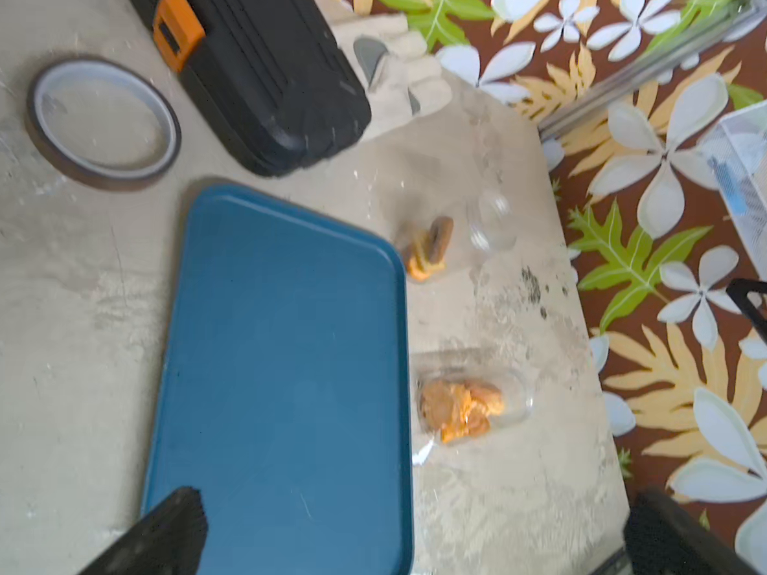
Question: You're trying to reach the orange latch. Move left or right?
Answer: left

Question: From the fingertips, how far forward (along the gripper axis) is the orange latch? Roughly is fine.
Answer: 31 cm

